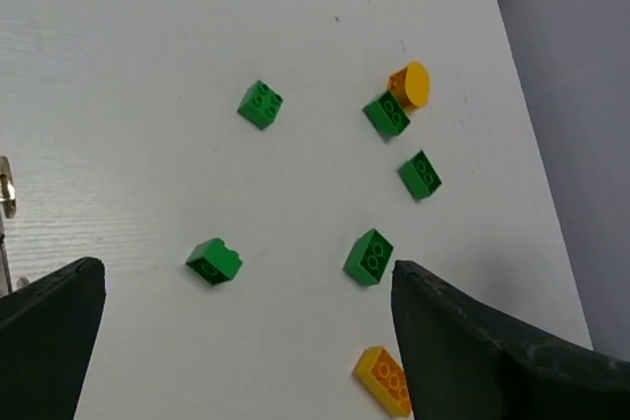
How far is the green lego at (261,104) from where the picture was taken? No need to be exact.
approx. 486mm
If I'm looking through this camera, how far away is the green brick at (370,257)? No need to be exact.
approx. 513mm
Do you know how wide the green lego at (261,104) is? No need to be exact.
approx. 33mm
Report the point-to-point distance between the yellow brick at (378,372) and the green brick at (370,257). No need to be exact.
approx. 109mm
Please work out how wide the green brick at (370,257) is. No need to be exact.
approx. 39mm
